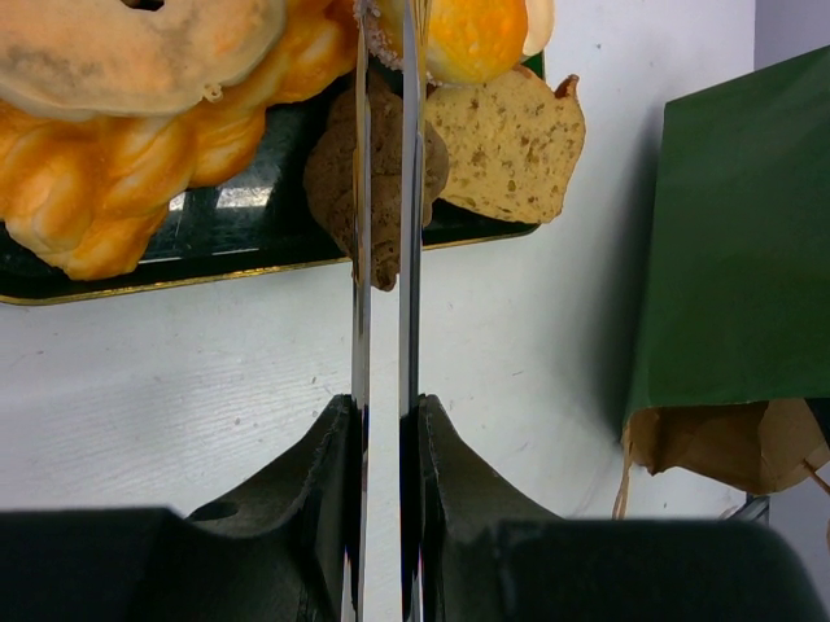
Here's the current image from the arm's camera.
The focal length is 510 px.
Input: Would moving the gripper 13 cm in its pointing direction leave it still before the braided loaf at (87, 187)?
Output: no
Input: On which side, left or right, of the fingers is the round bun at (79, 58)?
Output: It's left for the round bun at (79, 58).
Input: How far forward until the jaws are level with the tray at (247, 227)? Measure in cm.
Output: Approximately 11.4 cm.
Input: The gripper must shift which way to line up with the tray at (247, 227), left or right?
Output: Should be left.
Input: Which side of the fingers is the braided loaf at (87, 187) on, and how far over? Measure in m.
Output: Probably 0.115 m left.
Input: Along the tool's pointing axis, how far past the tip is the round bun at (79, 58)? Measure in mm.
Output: 81 mm in the pointing direction.
